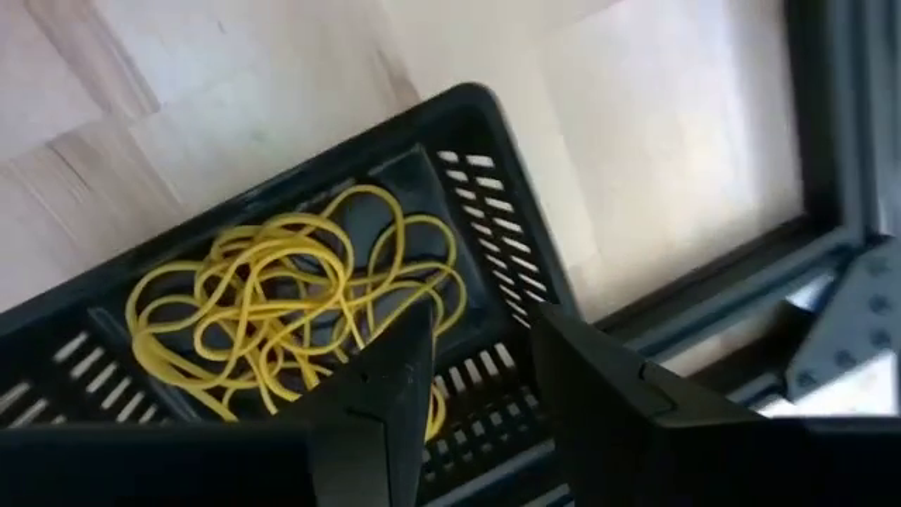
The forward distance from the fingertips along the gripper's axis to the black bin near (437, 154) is 6.7 cm.
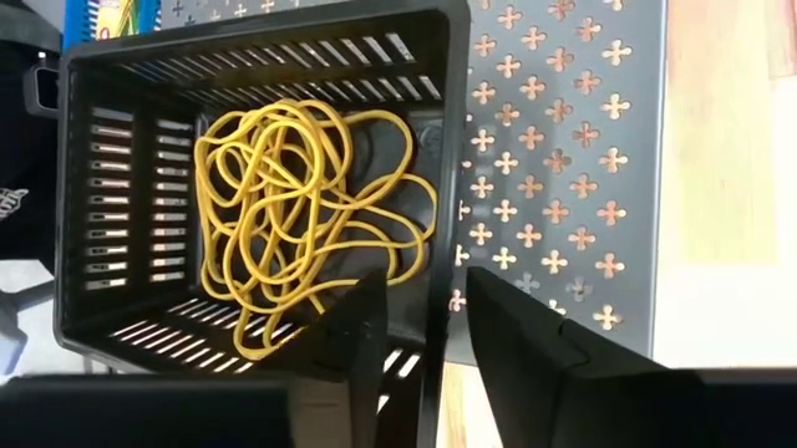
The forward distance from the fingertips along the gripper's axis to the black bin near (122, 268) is 5.1 cm.
